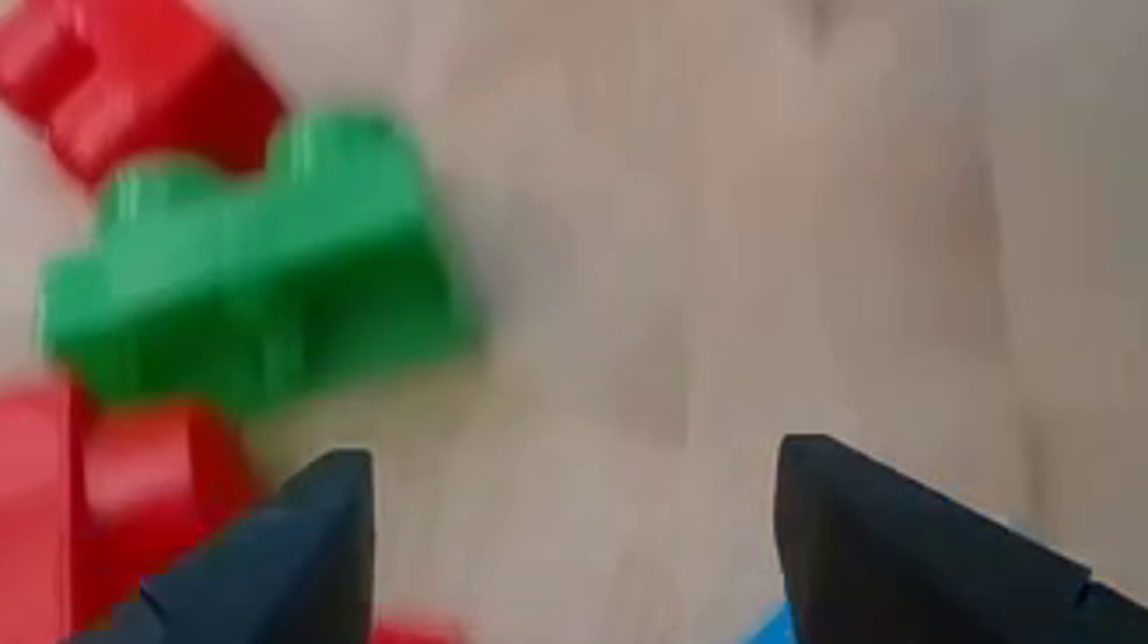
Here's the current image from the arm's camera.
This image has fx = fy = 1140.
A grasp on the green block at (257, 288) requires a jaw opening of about 42 millimetres.
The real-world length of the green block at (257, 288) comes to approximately 62 millimetres.
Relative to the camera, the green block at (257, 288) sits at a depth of 169 millimetres.
